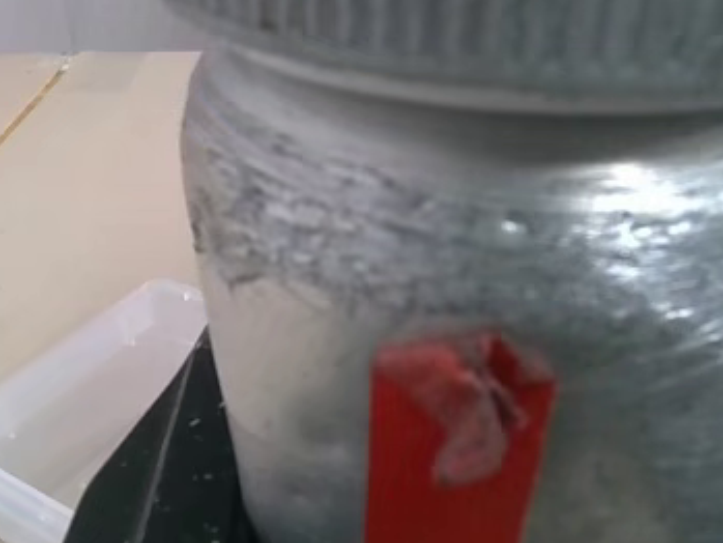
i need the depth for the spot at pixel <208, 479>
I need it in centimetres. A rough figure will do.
6 cm.
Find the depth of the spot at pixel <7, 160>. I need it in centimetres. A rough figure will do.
49 cm.
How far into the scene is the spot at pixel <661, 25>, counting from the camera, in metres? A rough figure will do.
0.05 m.
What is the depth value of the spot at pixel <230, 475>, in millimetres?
65 mm.
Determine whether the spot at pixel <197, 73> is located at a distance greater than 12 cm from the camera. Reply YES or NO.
NO.
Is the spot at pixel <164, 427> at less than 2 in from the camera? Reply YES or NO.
NO.
